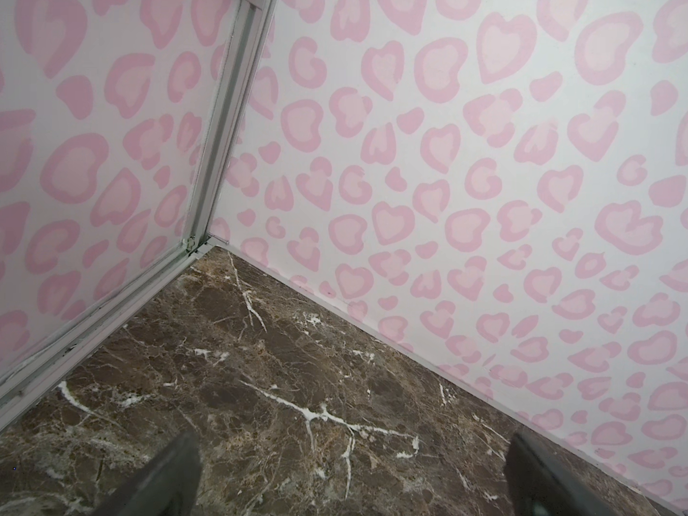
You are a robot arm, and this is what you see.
I need to know: is the point at (66,11) nearer the camera than the point at (145,295) is? (Y/N)
Y
I need to know: is the point at (272,100) nearer the camera than the point at (533,23) is? (Y/N)
N
I need to know: is the point at (326,448) nearer the camera than the point at (46,506) is? (Y/N)
N
Quick one: depth of the point at (607,331)? Tell me briefly.
Roughly 552 mm from the viewpoint.
Judging from the image, how far is the point at (46,506) from the point at (607,331)? Tell me briefly.
roughly 764 mm
What's the as-the-crow-flies distance from the point at (145,295) to the point at (326,448)? Tell me briefly.
roughly 309 mm
